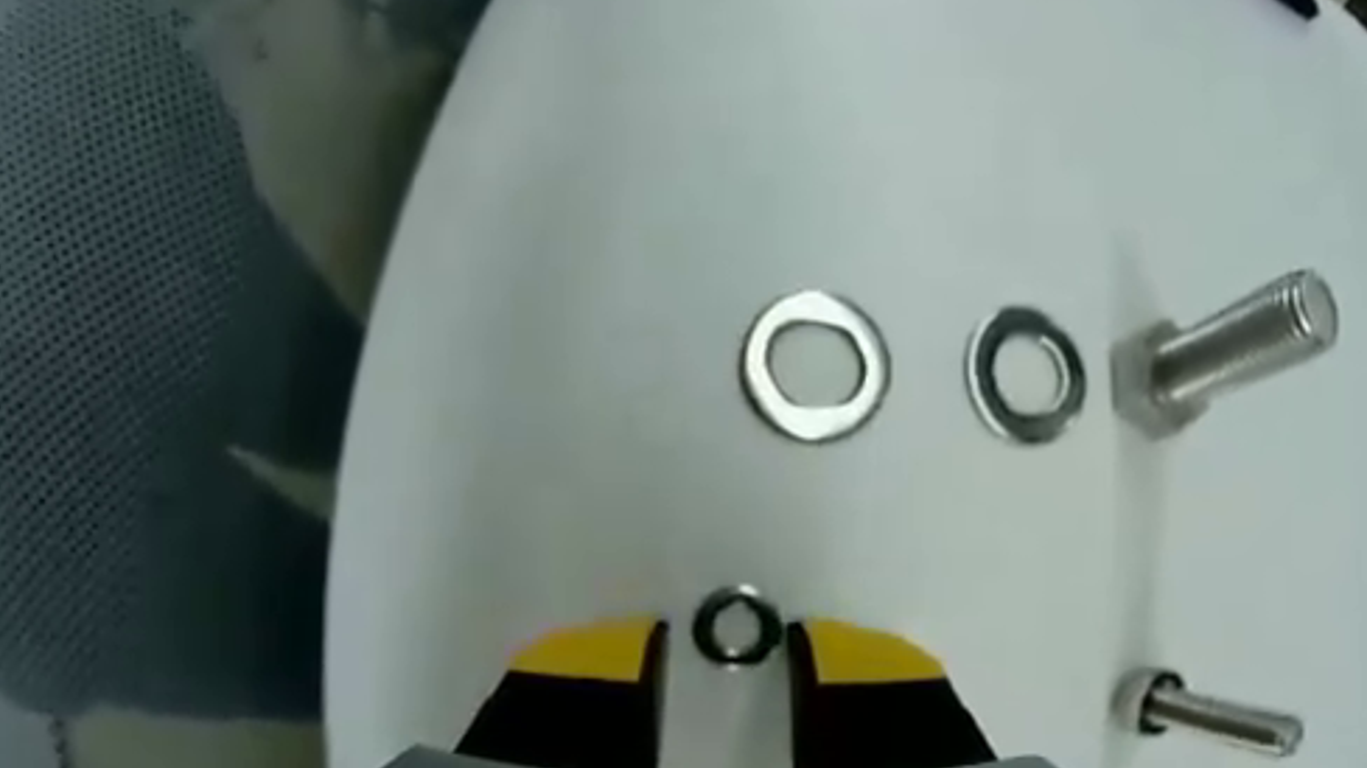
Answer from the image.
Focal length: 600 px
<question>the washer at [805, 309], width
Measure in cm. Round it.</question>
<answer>3 centimeters</answer>
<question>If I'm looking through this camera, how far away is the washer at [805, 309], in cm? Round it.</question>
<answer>14 centimeters</answer>
